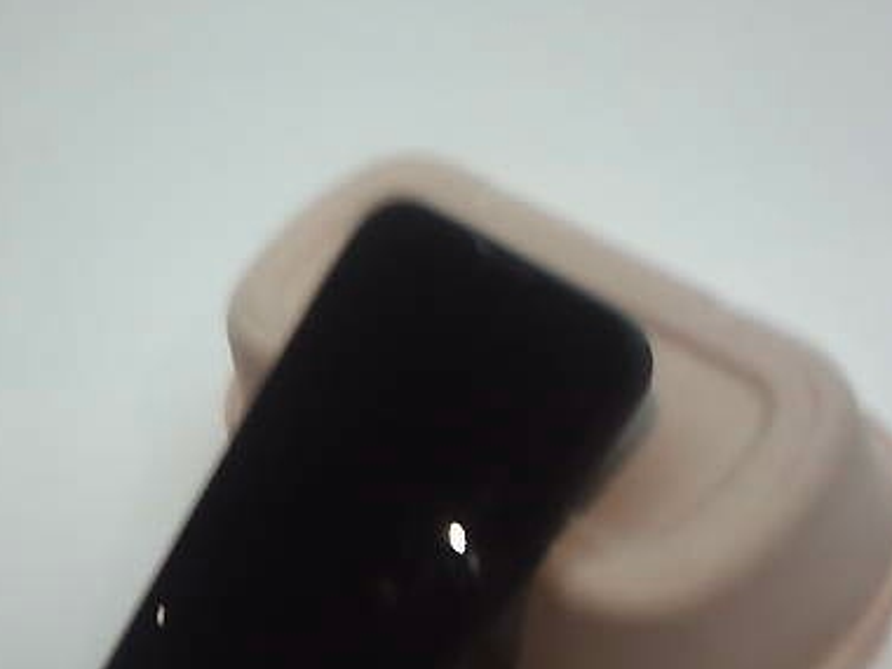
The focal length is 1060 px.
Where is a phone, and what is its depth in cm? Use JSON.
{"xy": [322, 632], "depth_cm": 23.8}
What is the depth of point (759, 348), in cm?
23.2
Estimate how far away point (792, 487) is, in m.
0.21
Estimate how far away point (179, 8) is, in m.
0.46
